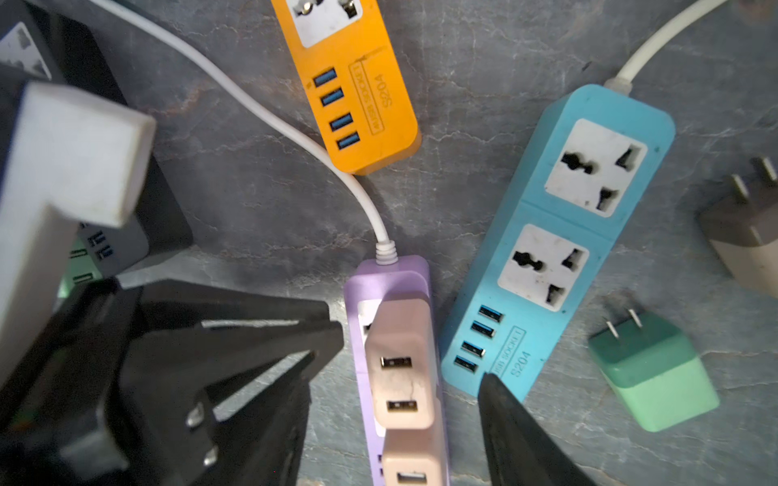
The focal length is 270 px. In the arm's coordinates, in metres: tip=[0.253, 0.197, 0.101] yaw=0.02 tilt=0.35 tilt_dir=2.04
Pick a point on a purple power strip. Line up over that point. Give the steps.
Purple power strip: at (387, 273)
Where the gripper would land: (395, 363)
Gap right in the image ≈ -0.011 m
Gap up in the image ≈ 0.022 m
Image right, in the arm's axes = (cos(yaw), sin(yaw)) = (cos(0.02), sin(0.02)) = (1.000, 0.020)
Image up, in the arm's axes = (-sin(yaw), cos(yaw)) = (-0.020, 1.000)
Move = gap right × image right + gap up × image up = -0.011 × (1.000, 0.020) + 0.022 × (-0.020, 1.000) = (-0.011, 0.022) m
Goal = tip + move = (0.253, 0.197) + (-0.011, 0.022) = (0.242, 0.219) m
Distance to move = √((-0.011)² + 0.022²) = 0.025 m
Lined up already (within 0.02 m)? 0.025 ≥ 0.02, so no
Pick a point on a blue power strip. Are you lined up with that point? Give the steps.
Blue power strip: at (547, 235)
Where the gripper would land: (395, 363)
Gap right in the image ≈ 0.070 m
Gap up in the image ≈ 0.043 m
Image right, in the arm's axes = (cos(yaw), sin(yaw)) = (cos(0.02), sin(0.02)) = (1.000, 0.020)
Image up, in the arm's axes = (-sin(yaw), cos(yaw)) = (-0.020, 1.000)
Move = gap right × image right + gap up × image up = 0.070 × (1.000, 0.020) + 0.043 × (-0.020, 1.000) = (0.069, 0.044) m
Goal = tip + move = (0.253, 0.197) + (0.069, 0.044) = (0.322, 0.241) m
Distance to move = √(0.069² + 0.044²) = 0.082 m
Lined up (within 0.02 m)? 0.082 ≥ 0.02, so no
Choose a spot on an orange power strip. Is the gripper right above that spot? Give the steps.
Orange power strip: at (362, 105)
Where the gripper would land: (395, 363)
Gap right in the image ≈ -0.022 m
Gap up in the image ≈ 0.103 m
Image right, in the arm's axes = (cos(yaw), sin(yaw)) = (cos(0.02), sin(0.02)) = (1.000, 0.020)
Image up, in the arm's axes = (-sin(yaw), cos(yaw)) = (-0.020, 1.000)
Move = gap right × image right + gap up × image up = -0.022 × (1.000, 0.020) + 0.103 × (-0.020, 1.000) = (-0.024, 0.103) m
Goal = tip + move = (0.253, 0.197) + (-0.024, 0.103) = (0.229, 0.300) m
Distance to move = √((-0.024)² + 0.103²) = 0.106 m
Lined up (within 0.02 m)? 0.106 ≥ 0.02, so no
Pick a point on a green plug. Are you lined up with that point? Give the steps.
Green plug: at (656, 374)
Where the gripper would land: (395, 363)
Gap right in the image ≈ 0.131 m
Gap up in the image ≈ -0.025 m
Image right, in the arm's axes = (cos(yaw), sin(yaw)) = (cos(0.02), sin(0.02)) = (1.000, 0.020)
Image up, in the arm's axes = (-sin(yaw), cos(yaw)) = (-0.020, 1.000)
Move = gap right × image right + gap up × image up = 0.131 × (1.000, 0.020) + (-0.025) × (-0.020, 1.000) = (0.132, -0.022) m
Goal = tip + move = (0.253, 0.197) + (0.132, -0.022) = (0.385, 0.175) m
Distance to move = √(0.132² + (-0.022)²) = 0.134 m
Lined up (within 0.02 m)? 0.134 ≥ 0.02, so no
